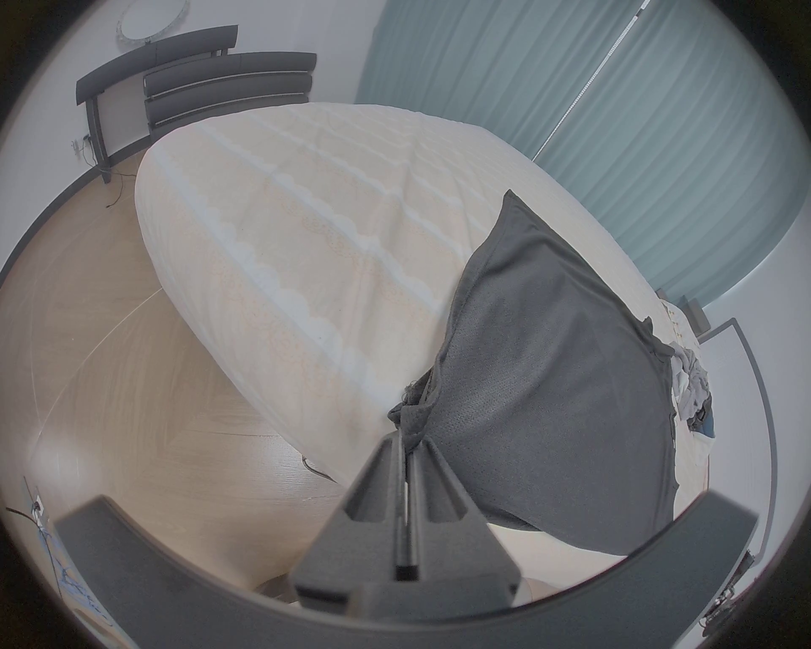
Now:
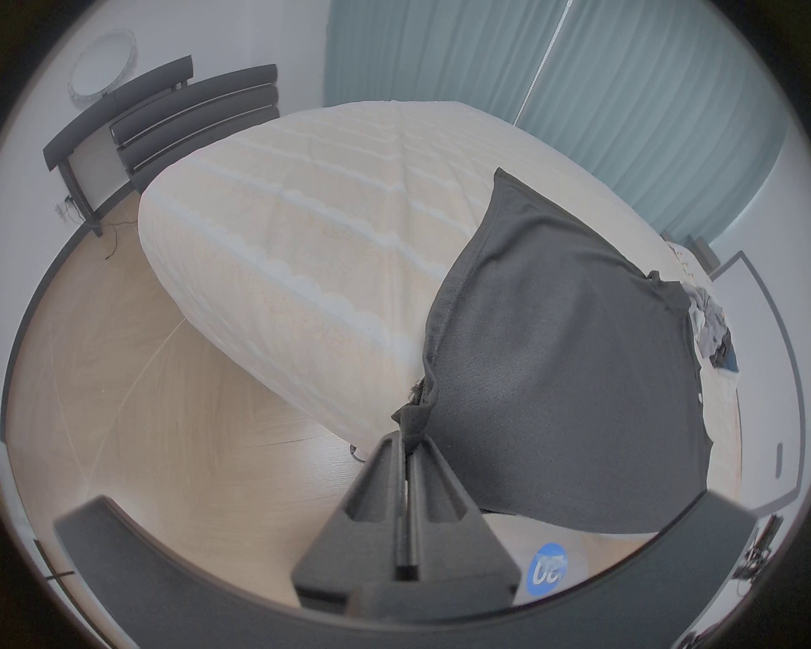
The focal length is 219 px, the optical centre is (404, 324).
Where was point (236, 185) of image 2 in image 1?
[233, 159]
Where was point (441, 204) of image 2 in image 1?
[437, 219]
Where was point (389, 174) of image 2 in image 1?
[391, 178]
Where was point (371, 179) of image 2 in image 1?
[370, 179]
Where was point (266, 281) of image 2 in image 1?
[228, 263]
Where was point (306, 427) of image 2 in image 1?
[262, 423]
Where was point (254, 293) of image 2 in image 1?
[213, 273]
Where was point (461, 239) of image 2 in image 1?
[449, 259]
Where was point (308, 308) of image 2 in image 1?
[261, 301]
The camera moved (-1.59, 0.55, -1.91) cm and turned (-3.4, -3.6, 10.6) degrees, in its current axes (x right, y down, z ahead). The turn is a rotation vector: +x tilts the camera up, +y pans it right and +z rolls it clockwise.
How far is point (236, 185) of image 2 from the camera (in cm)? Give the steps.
Same point in image 1: (233, 159)
Lens distortion: too large to triangulate
Estimated depth ≈ 18.6 cm
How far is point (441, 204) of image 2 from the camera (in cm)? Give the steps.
Same point in image 1: (437, 219)
Lens distortion: too large to triangulate
Estimated depth ≈ 23.0 cm
